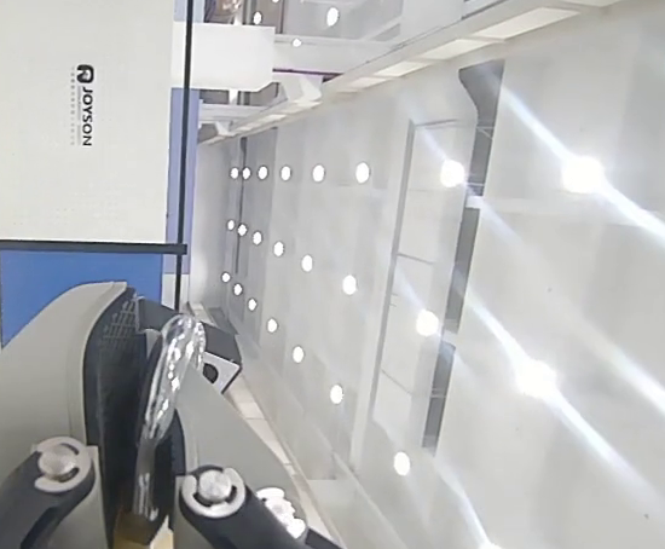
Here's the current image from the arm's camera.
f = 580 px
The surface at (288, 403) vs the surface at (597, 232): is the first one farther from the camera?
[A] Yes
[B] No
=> A
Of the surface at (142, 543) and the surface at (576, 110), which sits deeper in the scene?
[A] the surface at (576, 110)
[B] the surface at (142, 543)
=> A
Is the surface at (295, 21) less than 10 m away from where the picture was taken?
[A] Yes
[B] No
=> A
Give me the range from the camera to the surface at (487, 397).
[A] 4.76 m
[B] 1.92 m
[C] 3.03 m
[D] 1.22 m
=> A
